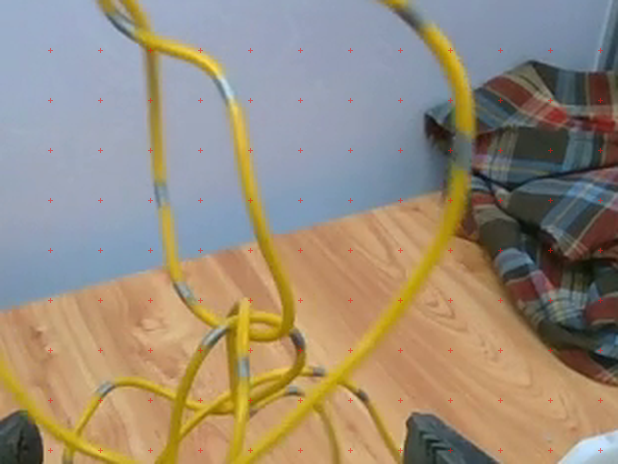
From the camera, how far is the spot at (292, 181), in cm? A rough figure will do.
76 centimeters
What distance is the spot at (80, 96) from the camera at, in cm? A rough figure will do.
64 centimeters
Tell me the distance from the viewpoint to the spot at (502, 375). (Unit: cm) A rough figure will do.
59 centimeters
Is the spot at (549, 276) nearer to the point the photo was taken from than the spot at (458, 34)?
yes
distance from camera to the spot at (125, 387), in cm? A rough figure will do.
57 centimeters
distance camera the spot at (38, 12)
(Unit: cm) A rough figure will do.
60 centimeters
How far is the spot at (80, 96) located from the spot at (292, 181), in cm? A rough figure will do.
21 centimeters
